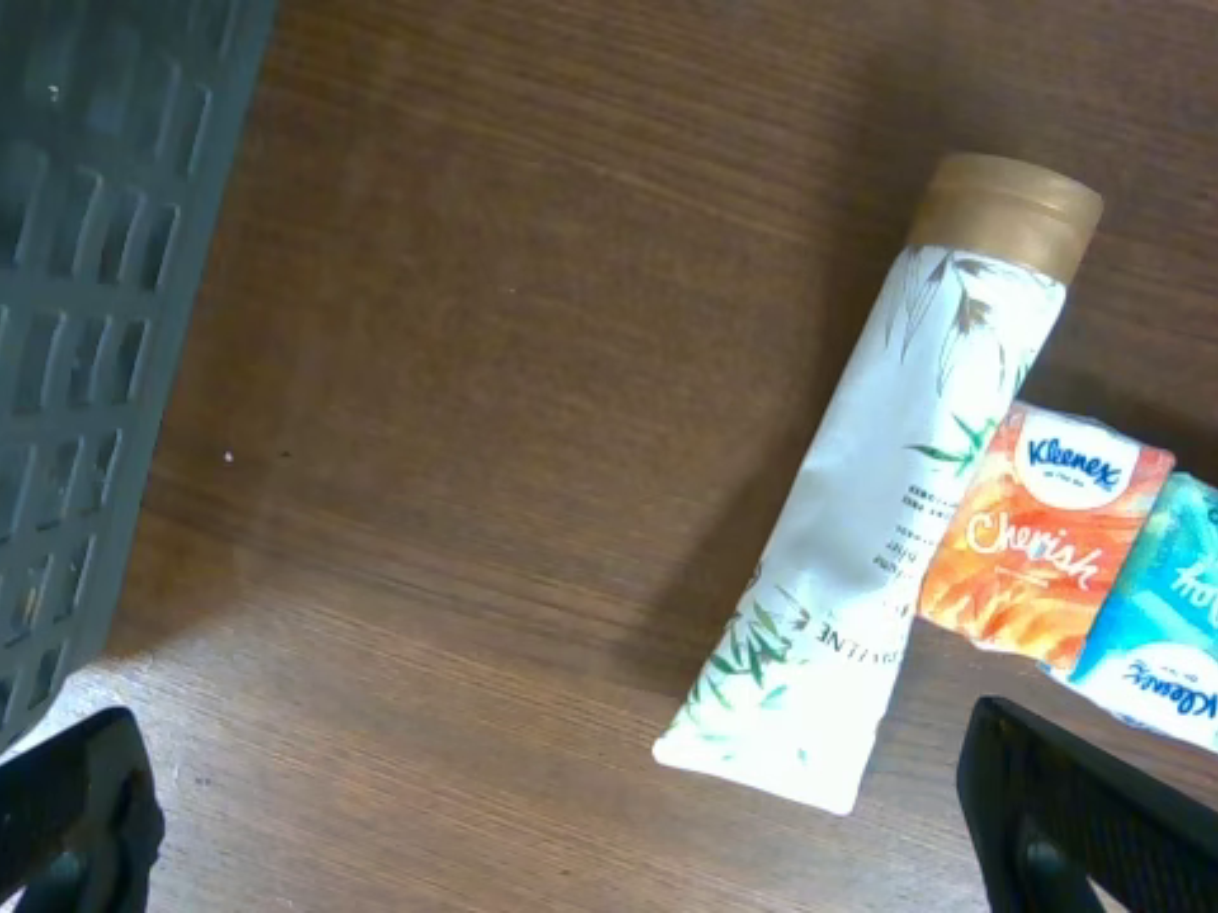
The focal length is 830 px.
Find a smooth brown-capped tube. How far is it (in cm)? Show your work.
Location: (889, 511)
Opposite edges: (748, 787), (1012, 161)
Span in the image = √((1012 - 748)² + (787 - 161)²) = 679 px
Actual span ≈ 20.8 cm
Distance = focal length × actual span / span in the image = 830 × 20.8 / 679 = 25.4 cm
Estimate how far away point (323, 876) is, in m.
0.315
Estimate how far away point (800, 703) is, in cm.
25.9
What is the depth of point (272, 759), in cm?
31.3
